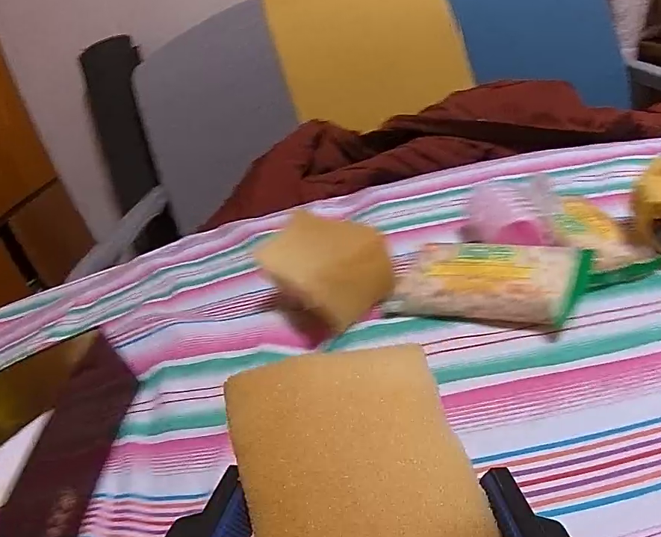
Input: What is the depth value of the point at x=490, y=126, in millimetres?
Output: 525 mm
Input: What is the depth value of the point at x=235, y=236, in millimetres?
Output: 468 mm
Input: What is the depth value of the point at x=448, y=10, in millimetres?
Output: 839 mm
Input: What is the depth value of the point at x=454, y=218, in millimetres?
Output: 343 mm
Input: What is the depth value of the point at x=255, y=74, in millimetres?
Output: 946 mm
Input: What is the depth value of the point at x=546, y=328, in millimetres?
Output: 210 mm
